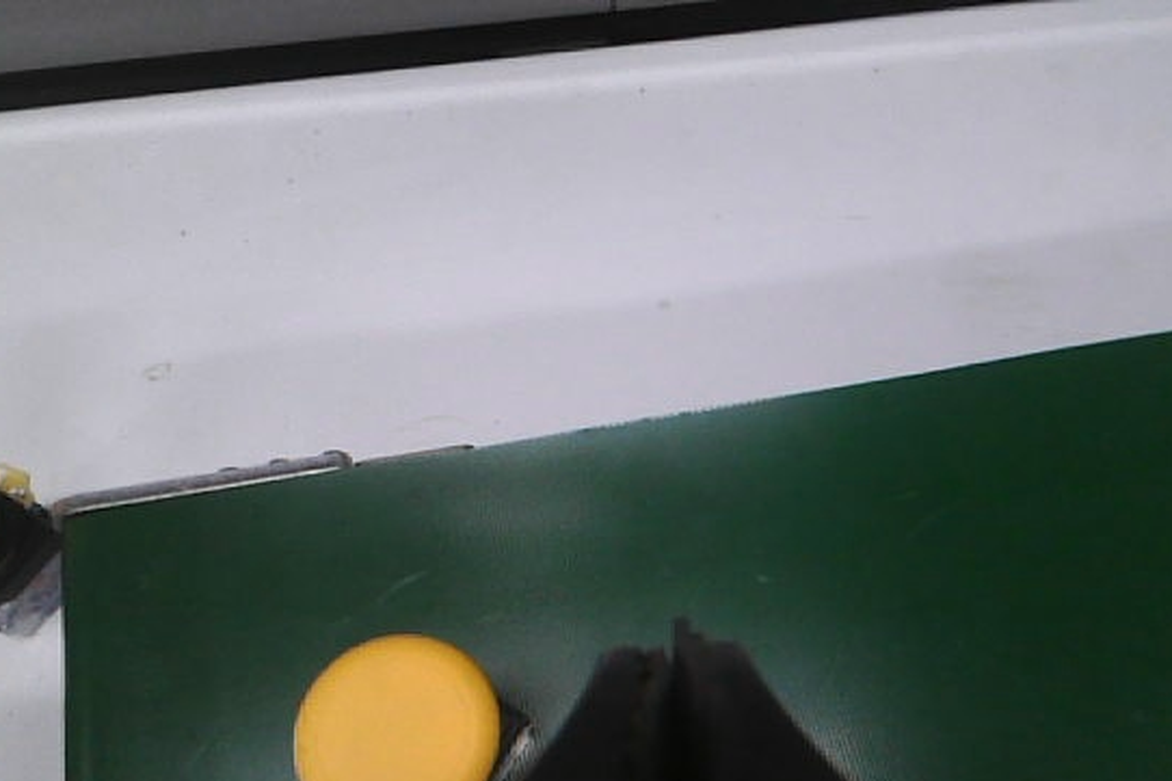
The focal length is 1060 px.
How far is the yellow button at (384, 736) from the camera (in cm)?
22.5
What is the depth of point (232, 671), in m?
0.28
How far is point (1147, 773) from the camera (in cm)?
27.7
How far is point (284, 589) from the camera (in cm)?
28.2
